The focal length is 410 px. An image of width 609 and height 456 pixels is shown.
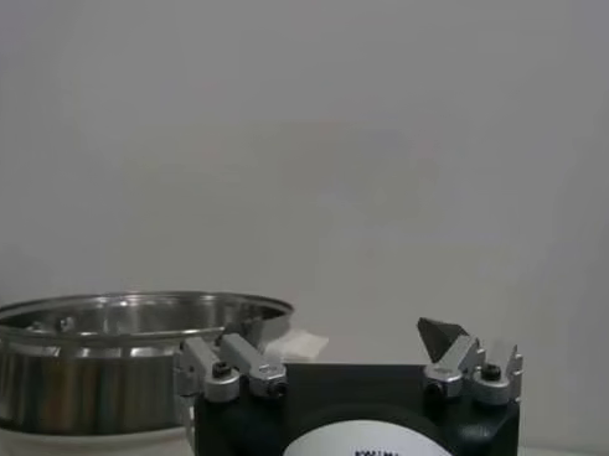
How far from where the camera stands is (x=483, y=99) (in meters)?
0.62

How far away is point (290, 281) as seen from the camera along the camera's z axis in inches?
27.64

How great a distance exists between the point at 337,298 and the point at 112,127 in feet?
1.86

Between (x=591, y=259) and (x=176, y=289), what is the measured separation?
2.267 feet

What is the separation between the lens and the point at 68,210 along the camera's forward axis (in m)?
0.85

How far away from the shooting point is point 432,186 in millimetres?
640

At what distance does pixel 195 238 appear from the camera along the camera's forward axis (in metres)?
0.76

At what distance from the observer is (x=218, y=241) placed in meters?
0.75

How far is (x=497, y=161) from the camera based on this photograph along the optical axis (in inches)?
24.19

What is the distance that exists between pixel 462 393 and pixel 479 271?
516 millimetres

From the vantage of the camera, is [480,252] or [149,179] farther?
[149,179]

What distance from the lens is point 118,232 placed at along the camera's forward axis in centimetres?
81.3

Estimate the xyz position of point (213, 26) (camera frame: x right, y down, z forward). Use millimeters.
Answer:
(-168, -376, 765)

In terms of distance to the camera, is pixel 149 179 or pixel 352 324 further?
pixel 149 179

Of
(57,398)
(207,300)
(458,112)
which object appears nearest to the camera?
(57,398)

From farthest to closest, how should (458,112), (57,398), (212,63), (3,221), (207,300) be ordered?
1. (3,221)
2. (212,63)
3. (458,112)
4. (207,300)
5. (57,398)

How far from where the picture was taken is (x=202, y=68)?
30.35 inches

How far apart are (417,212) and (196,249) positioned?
402mm

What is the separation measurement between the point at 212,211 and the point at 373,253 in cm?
30.4

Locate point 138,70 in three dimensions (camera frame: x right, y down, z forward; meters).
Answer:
(-0.328, -0.312, 0.816)

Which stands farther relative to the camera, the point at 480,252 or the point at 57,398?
the point at 480,252

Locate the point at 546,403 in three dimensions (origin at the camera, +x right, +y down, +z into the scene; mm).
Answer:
(365, 264, 590)

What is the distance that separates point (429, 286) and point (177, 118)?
55.3 cm
